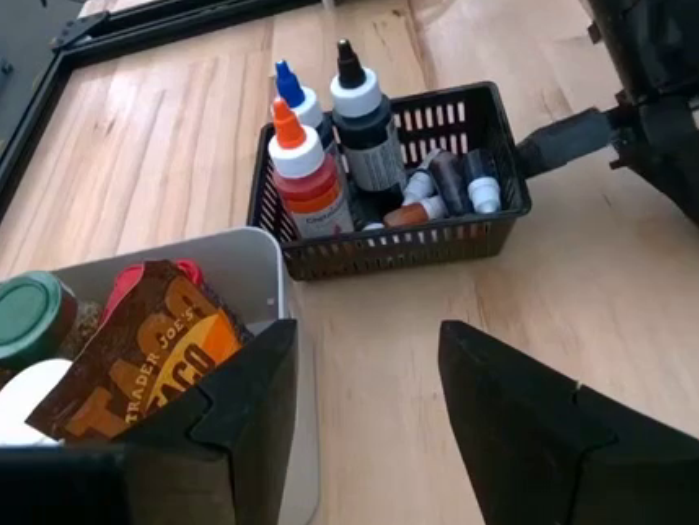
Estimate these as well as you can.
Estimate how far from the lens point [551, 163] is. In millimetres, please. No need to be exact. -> 266 millimetres.
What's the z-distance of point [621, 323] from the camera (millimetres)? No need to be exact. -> 280 millimetres.
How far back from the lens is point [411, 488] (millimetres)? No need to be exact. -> 253 millimetres.
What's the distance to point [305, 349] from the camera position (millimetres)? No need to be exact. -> 294 millimetres.
